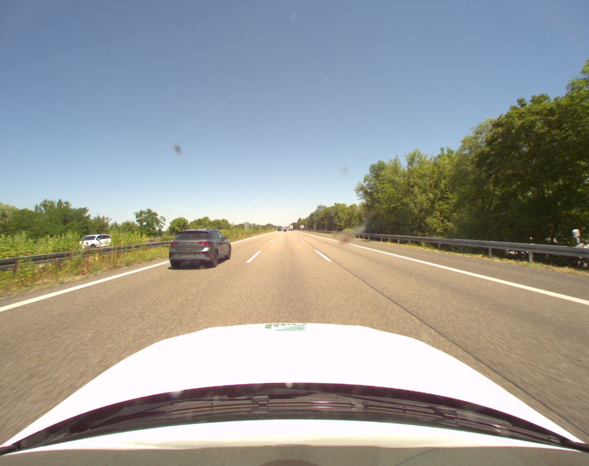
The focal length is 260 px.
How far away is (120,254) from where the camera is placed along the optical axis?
11.6 metres

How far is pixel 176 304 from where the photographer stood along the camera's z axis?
5.24 m

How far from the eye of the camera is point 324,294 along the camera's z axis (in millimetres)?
6100

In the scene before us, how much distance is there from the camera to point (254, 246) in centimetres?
2219

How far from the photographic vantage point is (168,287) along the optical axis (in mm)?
6813

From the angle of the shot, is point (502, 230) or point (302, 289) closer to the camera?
point (302, 289)

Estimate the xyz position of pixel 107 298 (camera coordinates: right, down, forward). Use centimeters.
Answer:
(-429, 148, 576)

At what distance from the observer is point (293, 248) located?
19.6 metres

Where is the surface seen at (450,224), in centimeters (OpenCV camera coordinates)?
(1235, -65, 2129)

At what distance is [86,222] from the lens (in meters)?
38.8

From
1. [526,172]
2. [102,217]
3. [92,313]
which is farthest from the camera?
[102,217]

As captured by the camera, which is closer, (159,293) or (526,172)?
(159,293)

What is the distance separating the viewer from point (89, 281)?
7.63 metres

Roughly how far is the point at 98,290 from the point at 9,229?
35.3 metres

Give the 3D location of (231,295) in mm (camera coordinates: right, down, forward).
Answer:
(-1489, 1421, 6001)

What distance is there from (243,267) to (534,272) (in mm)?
9827

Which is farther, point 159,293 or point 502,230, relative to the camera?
point 502,230

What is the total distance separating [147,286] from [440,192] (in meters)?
24.4

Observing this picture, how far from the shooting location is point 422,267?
1009cm

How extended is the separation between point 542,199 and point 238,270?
598 inches

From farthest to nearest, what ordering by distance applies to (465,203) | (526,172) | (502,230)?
(465,203) → (502,230) → (526,172)

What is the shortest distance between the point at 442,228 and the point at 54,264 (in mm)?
27466

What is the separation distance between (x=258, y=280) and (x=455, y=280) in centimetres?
558
